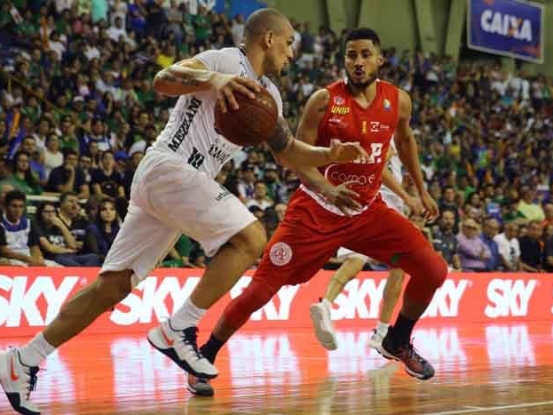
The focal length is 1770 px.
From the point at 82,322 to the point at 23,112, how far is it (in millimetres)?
15820

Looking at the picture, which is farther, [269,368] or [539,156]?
[539,156]

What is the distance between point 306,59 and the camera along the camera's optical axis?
122ft

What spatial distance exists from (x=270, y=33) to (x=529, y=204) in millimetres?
23104

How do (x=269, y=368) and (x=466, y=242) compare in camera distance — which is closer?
(x=269, y=368)

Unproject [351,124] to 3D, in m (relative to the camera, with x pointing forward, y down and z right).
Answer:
(11.09, -0.52, 0.47)

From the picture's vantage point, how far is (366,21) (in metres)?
46.7

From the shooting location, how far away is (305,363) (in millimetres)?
13068

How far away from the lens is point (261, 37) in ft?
30.6

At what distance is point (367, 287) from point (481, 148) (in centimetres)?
1843

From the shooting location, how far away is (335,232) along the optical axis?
10815 mm

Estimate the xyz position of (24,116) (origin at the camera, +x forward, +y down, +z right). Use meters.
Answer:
(23.90, -1.23, -3.41)

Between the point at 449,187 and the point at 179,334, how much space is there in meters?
20.2

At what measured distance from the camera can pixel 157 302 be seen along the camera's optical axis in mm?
19309

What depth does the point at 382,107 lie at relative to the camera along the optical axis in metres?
11.2

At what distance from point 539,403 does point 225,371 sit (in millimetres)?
3652

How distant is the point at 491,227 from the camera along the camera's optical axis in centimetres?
2689

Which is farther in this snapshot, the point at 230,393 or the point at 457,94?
the point at 457,94

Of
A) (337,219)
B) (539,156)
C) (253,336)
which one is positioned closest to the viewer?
(337,219)

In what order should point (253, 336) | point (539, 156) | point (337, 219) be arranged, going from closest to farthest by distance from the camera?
1. point (337, 219)
2. point (253, 336)
3. point (539, 156)

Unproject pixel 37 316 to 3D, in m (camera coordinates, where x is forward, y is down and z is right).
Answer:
(17.84, 1.10, -2.41)

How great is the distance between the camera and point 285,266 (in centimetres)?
1051

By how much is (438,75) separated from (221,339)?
34.8 meters
